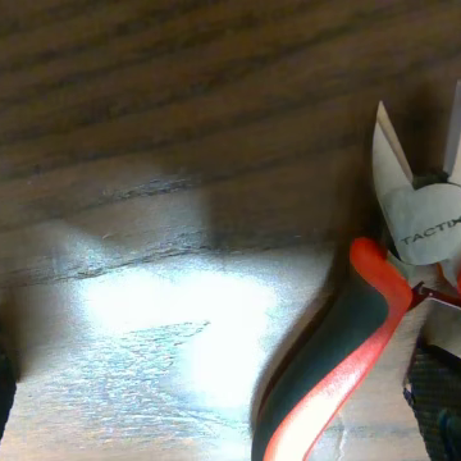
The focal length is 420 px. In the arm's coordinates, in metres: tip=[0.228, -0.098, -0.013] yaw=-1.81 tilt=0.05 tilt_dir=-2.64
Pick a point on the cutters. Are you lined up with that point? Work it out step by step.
Cutters: pixel (430, 256)
Going straight down, the gripper lands at: (206, 373)
Offset right in the image ≈ 0.038 m
Offset up in the image ≈ 0.038 m
Image right, in the arm's axes = (cos(yaw), sin(yaw)) = (cos(-1.81), sin(-1.81)) = (-0.237, -0.972)
Image up, in the arm's axes = (-sin(yaw), cos(yaw)) = (0.972, -0.237)
Move = offset right * image right + offset up * image up = 0.038 * (-0.237, -0.972) + 0.038 * (0.972, -0.237) = (0.028, -0.046) m
New position = tip + move = (0.228, -0.098) + (0.028, -0.046) = (0.256, -0.144) m
Distance to move = sqrt(0.028^2 + (-0.046)^2) = 0.054 m
Lined up (within 0.02 m)? 0.054 >= 0.02, so no
